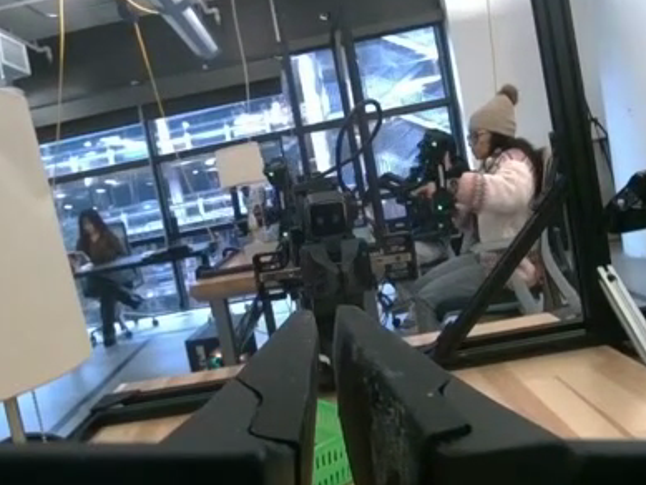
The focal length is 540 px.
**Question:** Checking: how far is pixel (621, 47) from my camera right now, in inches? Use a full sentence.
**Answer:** Looking through the camera, pixel (621, 47) is about 155.1 in away.

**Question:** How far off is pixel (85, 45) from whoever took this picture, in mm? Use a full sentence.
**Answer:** Measured from the camera, pixel (85, 45) is 4392 mm away.

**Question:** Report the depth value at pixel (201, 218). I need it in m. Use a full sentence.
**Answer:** The camera sees pixel (201, 218) at a depth of 4.347 m.

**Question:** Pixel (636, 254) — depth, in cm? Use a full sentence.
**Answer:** The camera sees pixel (636, 254) at a depth of 402.5 cm.

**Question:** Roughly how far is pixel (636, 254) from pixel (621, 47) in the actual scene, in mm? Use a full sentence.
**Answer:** Pixel (621, 47) lies at a distance from pixel (636, 254) of about 1478 mm.

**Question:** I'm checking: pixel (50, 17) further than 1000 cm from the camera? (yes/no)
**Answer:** No.

